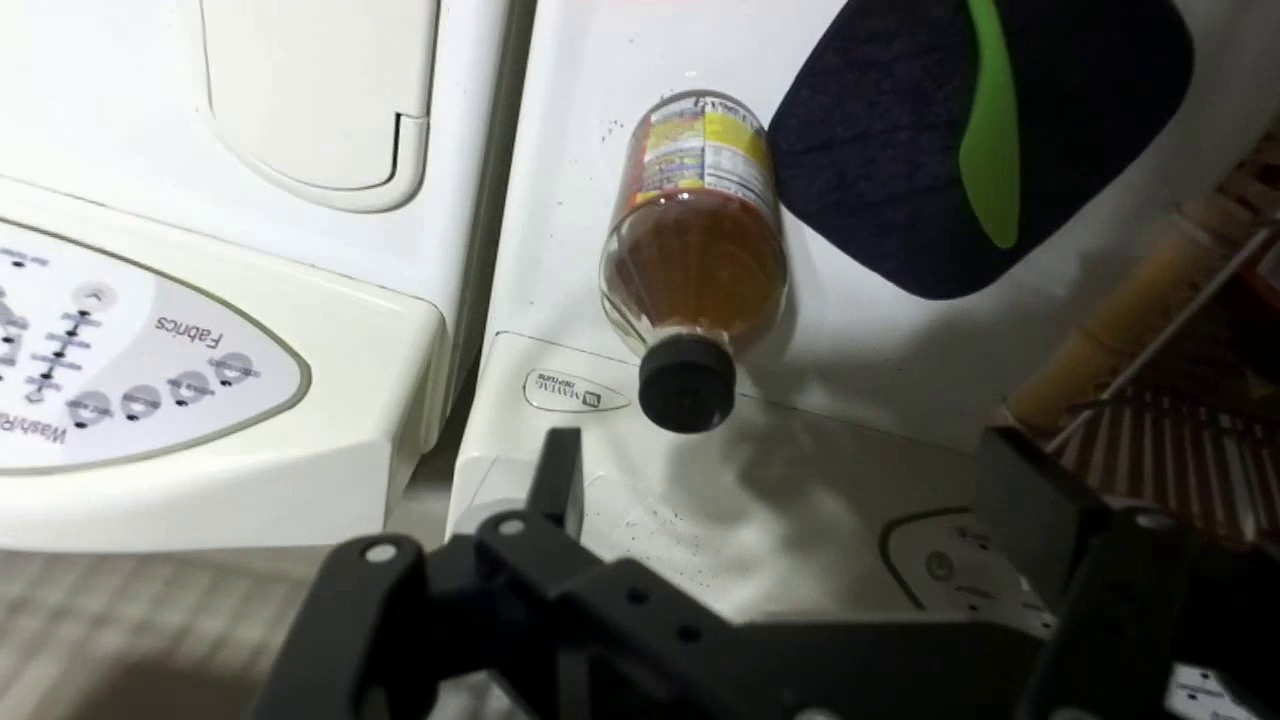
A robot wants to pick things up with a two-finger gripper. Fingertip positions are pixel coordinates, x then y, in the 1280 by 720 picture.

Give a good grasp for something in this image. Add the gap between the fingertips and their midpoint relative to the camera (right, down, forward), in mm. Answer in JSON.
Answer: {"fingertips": [[595, 358], [793, 362]], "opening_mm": 69, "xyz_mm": [17, -2, 256]}

